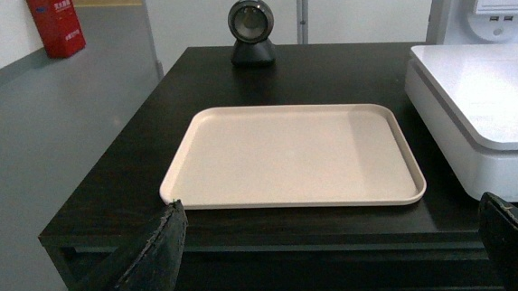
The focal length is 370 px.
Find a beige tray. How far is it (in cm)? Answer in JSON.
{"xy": [294, 155], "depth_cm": 48.6}
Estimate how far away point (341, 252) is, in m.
0.374
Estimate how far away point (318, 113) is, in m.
0.579
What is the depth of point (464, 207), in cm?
38.9
